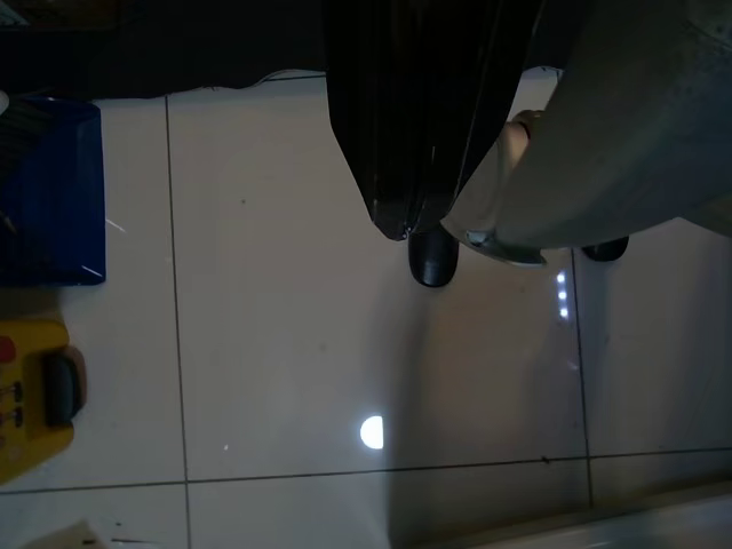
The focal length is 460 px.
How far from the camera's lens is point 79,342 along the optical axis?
647mm

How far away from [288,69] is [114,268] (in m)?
0.38

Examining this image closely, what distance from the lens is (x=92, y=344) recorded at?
0.65m

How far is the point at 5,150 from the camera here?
60.4 centimetres

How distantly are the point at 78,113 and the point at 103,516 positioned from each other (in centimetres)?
57.4

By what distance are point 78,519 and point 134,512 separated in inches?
3.21

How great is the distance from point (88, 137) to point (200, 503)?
1.792 feet

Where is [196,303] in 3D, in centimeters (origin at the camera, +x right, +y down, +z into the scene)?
(-24.3, 3.1, 64.5)

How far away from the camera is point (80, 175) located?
2.094 feet

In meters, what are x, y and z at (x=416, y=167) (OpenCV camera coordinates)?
(0.008, -0.019, 0.076)

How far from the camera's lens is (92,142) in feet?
2.10

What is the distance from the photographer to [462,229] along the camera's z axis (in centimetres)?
32.9

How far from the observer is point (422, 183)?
0.08 m

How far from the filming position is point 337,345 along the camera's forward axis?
642 mm

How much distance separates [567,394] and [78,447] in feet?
2.32

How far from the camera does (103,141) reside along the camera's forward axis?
2.114 feet

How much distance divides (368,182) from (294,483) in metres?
0.65

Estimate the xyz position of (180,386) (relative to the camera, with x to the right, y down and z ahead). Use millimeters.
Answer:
(-267, 149, 646)
